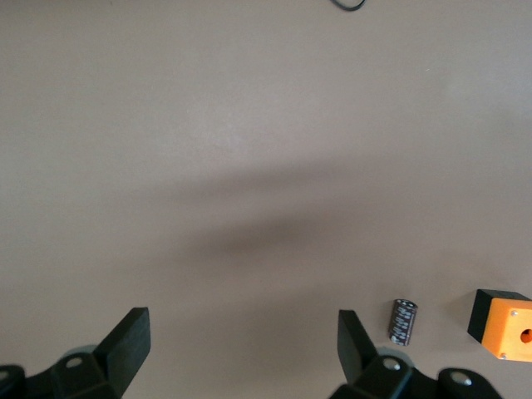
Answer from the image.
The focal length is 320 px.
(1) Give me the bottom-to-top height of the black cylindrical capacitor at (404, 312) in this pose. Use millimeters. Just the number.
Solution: 26
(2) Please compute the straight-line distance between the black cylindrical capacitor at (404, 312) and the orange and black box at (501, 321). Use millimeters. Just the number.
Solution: 131
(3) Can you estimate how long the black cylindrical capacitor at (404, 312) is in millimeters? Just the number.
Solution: 67
